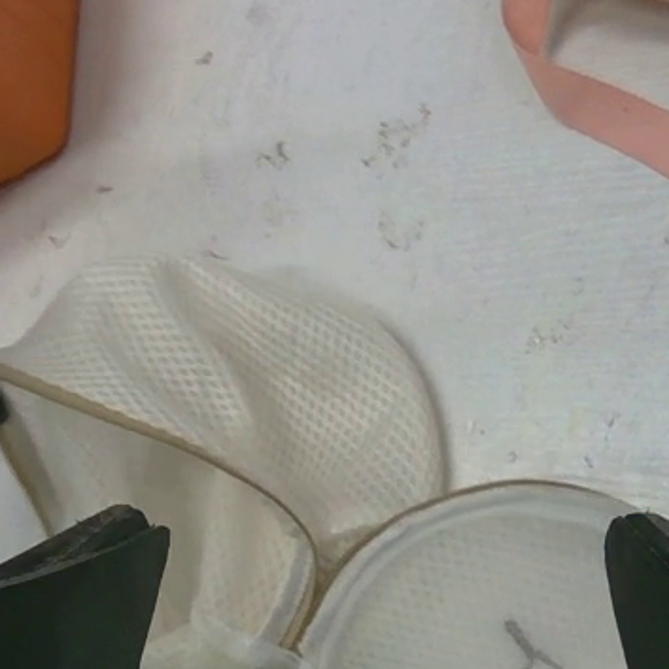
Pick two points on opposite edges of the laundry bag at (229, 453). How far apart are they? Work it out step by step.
True size ≈ 15.1 cm
Edges: (143, 262), (305, 622)
Size in the image = √((305 − 143)² + (622 − 262)²) = 395 px
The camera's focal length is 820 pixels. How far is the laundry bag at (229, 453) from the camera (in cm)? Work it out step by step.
Distance from the camera = focal length × true size / size in the image = 820 × 15.1 / 395 = 31.3 cm
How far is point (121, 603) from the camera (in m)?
0.130
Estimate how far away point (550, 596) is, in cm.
28.3
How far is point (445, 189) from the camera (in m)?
0.349
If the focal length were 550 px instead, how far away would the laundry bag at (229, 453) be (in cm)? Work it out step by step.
Distance from the camera = focal length × true size / size in the image = 550 × 15.1 / 395 = 21.0 cm
